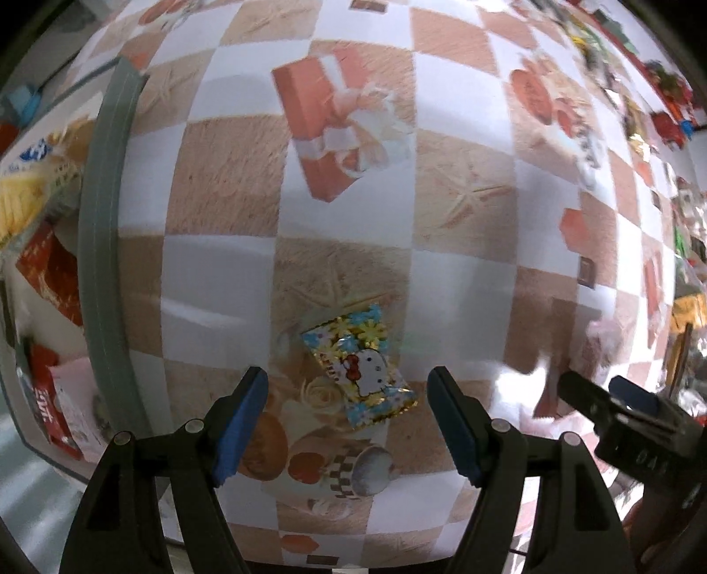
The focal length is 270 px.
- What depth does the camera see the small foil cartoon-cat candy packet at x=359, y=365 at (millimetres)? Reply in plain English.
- Looking through the camera, the small foil cartoon-cat candy packet at x=359, y=365 is about 125 millimetres away.
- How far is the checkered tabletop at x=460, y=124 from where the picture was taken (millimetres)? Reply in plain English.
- The estimated depth of the checkered tabletop at x=460, y=124 from the camera is 114 millimetres.
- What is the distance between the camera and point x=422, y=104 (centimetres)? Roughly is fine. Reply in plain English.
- Point x=422, y=104 has a depth from the camera of 11 centimetres.
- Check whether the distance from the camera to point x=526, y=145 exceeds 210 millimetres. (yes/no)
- no
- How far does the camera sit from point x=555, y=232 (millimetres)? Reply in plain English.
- The estimated depth of point x=555, y=232 from the camera is 124 millimetres.
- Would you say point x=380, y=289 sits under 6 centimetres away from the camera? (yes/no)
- no
